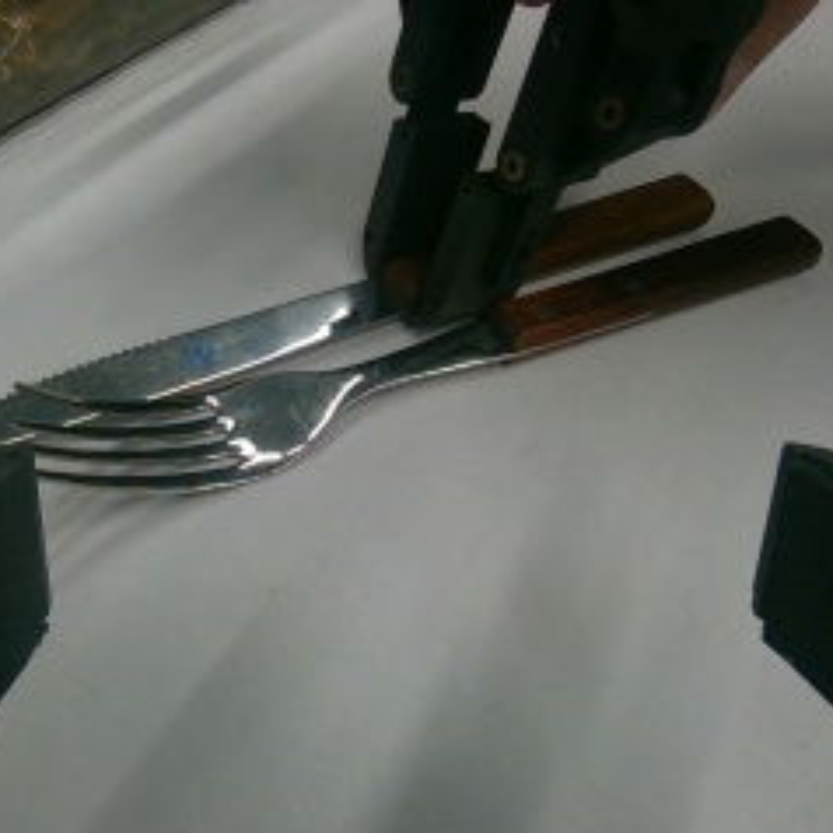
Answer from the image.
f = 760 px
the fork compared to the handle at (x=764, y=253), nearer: fork
